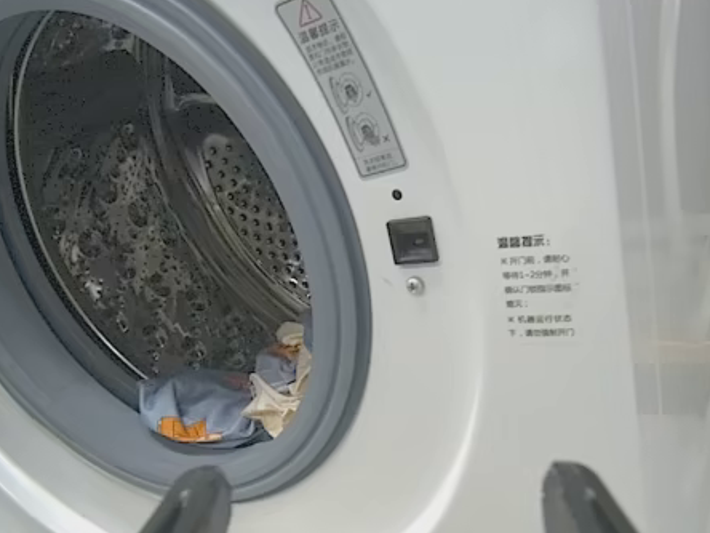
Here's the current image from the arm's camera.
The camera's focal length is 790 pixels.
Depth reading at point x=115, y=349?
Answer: about 643 millimeters
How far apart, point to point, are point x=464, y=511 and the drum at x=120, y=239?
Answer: about 385 millimeters
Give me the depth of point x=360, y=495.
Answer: about 468 millimeters
